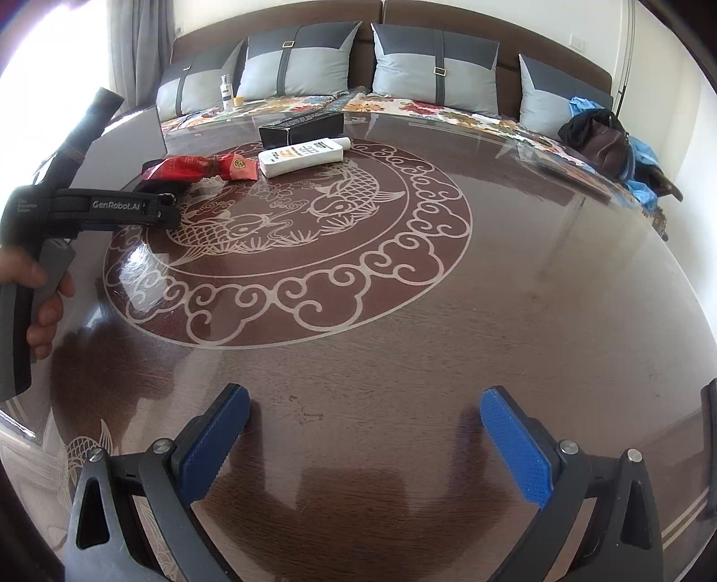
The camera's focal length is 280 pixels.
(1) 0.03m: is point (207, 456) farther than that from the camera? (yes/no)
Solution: yes
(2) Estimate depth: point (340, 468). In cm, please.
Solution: I'd say 9.8cm.
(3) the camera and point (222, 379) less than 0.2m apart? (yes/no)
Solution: yes
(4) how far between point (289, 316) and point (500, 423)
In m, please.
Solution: Looks like 0.113m.
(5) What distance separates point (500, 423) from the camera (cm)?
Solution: Point (500, 423) sits about 9.0cm away.
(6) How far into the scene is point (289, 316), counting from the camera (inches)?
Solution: 5.6in or so.
